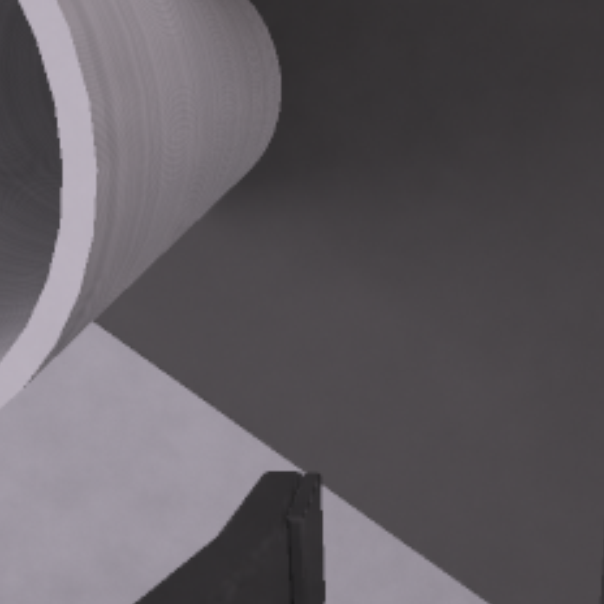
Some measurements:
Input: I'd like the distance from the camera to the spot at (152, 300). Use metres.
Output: 0.206 metres.
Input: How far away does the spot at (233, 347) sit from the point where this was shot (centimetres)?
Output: 20.5 centimetres.
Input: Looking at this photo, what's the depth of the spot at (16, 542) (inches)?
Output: 39.7 inches.
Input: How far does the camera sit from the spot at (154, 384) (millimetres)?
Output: 927 millimetres.
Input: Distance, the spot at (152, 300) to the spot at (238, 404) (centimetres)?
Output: 2.8 centimetres.
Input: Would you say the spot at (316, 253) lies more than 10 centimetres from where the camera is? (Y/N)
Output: Y.
